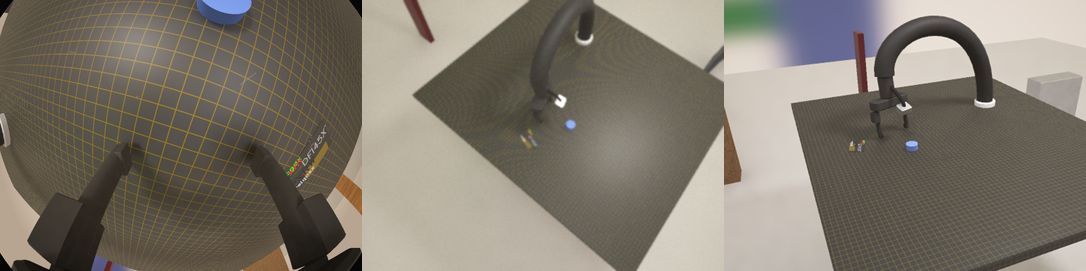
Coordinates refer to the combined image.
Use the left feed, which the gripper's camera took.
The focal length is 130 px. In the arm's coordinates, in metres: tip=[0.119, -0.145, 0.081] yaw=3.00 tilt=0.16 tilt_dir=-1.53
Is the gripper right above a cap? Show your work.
Cap: at (223, 10)
Going straight down, the gripper lands at: (194, 152)
Gap right in the image ~ 0.016 m
Gap up in the image ~ 0.112 m
Image right, in the arm's axes = (cos(yaw), sin(yaw)) = (cos(3.00), sin(3.00)) = (-0.990, 0.141)
Image up, in the arm's axes = (-sin(yaw), cos(yaw)) = (-0.141, -0.990)
Move = gap right * image right + gap up * image up = 0.016 * (-0.990, 0.141) + 0.112 * (-0.141, -0.990) = (-0.032, -0.109) m
Target = tip + move = (0.119, -0.145) + (-0.032, -0.109) = (0.087, -0.254) m
Distance to move = sqrt((-0.032)**2 + (-0.109)**2) = 0.114 m
Lined up (within 0.02 m)? 0.114 >= 0.02, so no
